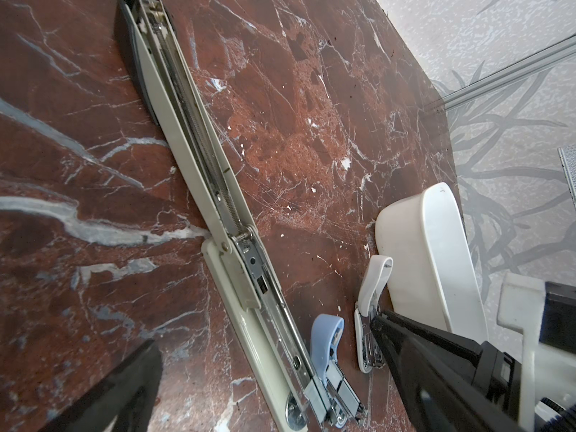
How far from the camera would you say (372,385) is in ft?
0.859

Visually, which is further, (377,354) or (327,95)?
(327,95)

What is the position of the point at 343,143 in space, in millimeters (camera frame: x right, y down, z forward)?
(69, -84, 304)

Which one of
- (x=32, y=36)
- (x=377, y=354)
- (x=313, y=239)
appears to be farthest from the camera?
(x=377, y=354)

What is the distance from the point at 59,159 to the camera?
0.115 meters

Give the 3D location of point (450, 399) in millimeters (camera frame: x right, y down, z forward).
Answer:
(45, 47, 68)

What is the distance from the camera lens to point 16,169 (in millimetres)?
104

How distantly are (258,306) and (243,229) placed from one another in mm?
45

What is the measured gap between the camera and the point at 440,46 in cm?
62.9

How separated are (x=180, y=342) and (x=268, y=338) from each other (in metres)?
0.054

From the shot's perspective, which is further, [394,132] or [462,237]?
[394,132]

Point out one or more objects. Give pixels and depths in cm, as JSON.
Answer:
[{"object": "long stapler", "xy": [197, 161], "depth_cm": 13.8}]

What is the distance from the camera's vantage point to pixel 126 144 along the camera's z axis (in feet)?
0.448

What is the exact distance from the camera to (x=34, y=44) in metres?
0.115

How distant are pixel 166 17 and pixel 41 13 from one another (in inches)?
2.34

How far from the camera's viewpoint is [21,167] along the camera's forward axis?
0.105 meters

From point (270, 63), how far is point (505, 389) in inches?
12.34

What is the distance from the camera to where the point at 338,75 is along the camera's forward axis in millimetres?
325
